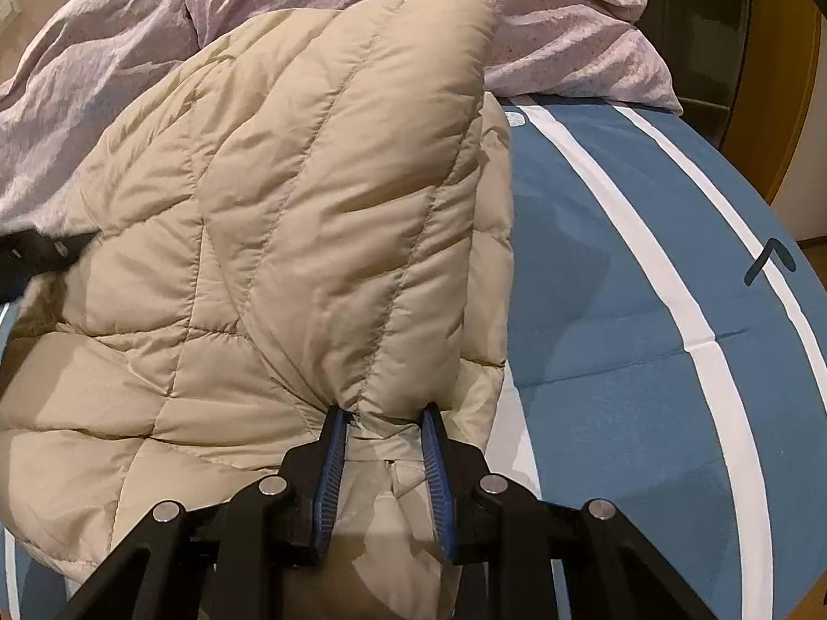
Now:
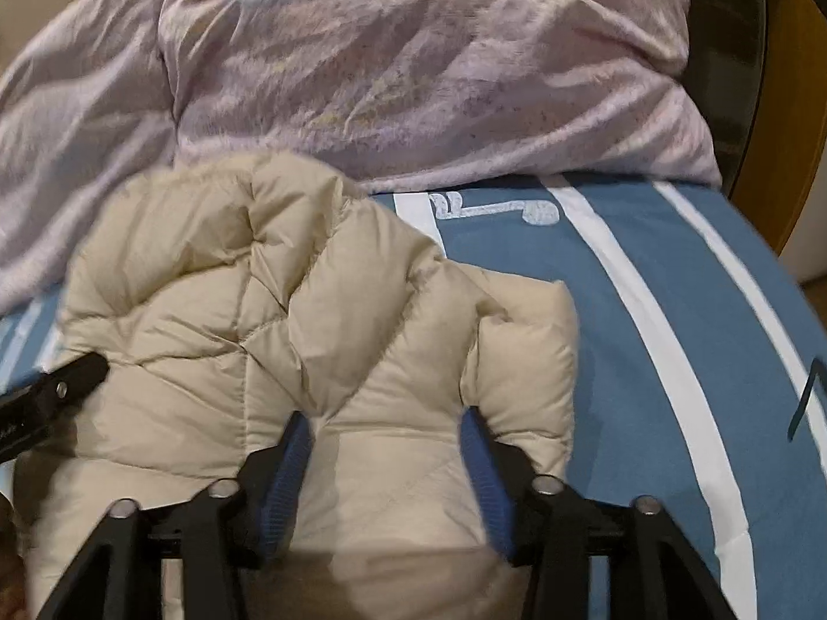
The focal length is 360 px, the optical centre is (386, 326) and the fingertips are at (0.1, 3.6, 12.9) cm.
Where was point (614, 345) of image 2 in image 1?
[567, 195]
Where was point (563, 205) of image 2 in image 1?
[529, 115]
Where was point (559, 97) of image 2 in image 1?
[522, 34]
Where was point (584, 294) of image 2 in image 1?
[541, 164]
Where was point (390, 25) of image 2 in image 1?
out of view
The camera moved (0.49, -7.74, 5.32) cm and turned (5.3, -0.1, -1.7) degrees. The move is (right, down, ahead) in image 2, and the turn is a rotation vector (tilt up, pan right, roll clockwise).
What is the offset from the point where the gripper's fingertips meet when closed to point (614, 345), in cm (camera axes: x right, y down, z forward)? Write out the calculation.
In image 1: (567, 195)
Lens distortion: too large to triangulate
Depth: about 17.0 cm
Right of the camera: about 12.6 cm
Down from the camera: about 1.1 cm
Offset = (right, down, depth) - fingertips = (12.6, 1.1, 17.0) - (0.1, 3.6, 12.9) = (12.5, -2.5, 4.1) cm
Between the fingers? no
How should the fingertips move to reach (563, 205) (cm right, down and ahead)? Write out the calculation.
In image 1: (529, 115)
Lens distortion: too large to triangulate
Depth: about 25.1 cm
Right of the camera: about 14.2 cm
Down from the camera: about -9.7 cm
Offset = (right, down, depth) - fingertips = (14.2, -9.7, 25.1) - (0.1, 3.6, 12.9) = (14.1, -13.3, 12.2) cm
Between the fingers? no
